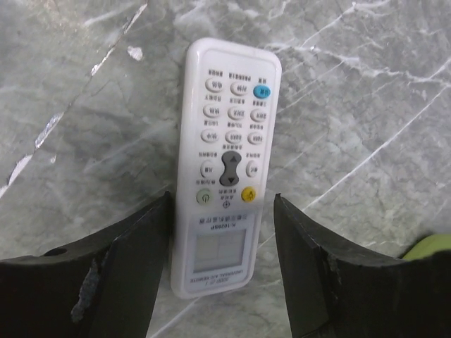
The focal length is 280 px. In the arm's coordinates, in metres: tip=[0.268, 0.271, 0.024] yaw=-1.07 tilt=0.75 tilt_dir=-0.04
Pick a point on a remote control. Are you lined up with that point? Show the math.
Remote control: at (232, 79)
Going straight down, the gripper lands at: (220, 201)
Gap right in the image ≈ 0.004 m
Gap up in the image ≈ 0.063 m
Image right, in the arm's axes = (cos(yaw), sin(yaw)) = (cos(-1.07), sin(-1.07)) = (0.480, -0.877)
Image up, in the arm's axes = (-sin(yaw), cos(yaw)) = (0.877, 0.480)
Move = gap right * image right + gap up * image up = 0.004 * (0.480, -0.877) + 0.063 * (0.877, 0.480) = (0.057, 0.027) m
New position = tip + move = (0.268, 0.271) + (0.057, 0.027) = (0.325, 0.298) m
Distance to move = sqrt(0.057^2 + 0.027^2) = 0.063 m
Lined up (within 0.02 m)? 0.063 >= 0.02, so no
